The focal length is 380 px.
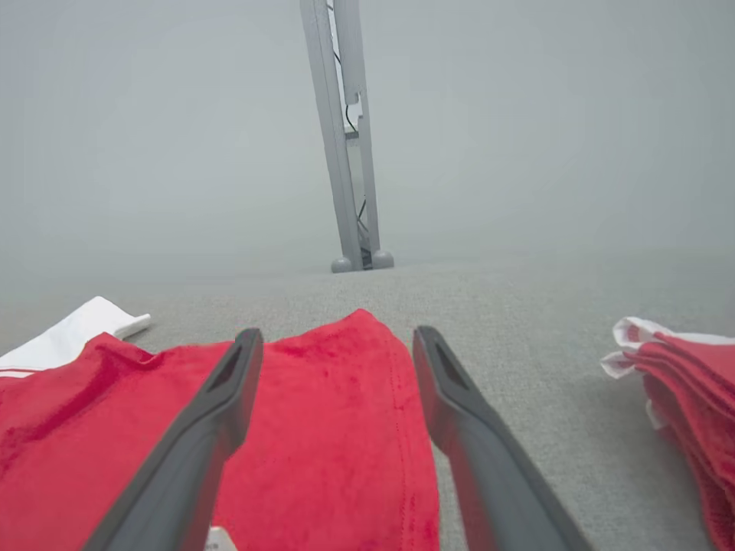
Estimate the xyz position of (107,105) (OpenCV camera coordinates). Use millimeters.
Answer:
(-413, -272, 579)

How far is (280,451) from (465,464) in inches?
6.55

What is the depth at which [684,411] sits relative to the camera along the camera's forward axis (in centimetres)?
16.2

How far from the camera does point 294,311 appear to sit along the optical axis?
13.56 inches

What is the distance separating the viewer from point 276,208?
2.186 feet

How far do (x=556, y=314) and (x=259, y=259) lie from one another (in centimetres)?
54.1

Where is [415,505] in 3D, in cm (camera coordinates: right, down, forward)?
(2.3, 11.0, 17.5)

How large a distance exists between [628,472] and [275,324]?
25.8cm

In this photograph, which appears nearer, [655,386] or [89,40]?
[655,386]

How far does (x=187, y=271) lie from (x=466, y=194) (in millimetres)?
536

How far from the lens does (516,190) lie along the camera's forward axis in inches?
25.84

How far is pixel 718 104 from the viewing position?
584mm

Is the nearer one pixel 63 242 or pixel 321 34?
pixel 321 34

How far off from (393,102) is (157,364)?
500mm

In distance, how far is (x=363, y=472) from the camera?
7.53 inches

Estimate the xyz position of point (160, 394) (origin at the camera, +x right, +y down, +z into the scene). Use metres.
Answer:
(-0.149, 0.085, 0.253)

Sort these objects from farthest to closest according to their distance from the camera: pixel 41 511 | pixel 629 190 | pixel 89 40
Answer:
pixel 629 190 → pixel 89 40 → pixel 41 511

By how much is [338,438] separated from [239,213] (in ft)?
1.789

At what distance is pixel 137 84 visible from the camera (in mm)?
567

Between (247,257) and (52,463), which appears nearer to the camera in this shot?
(52,463)

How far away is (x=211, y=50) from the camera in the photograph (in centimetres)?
55.1

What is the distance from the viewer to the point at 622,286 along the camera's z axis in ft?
1.103

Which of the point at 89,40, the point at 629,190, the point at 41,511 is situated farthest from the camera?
the point at 629,190
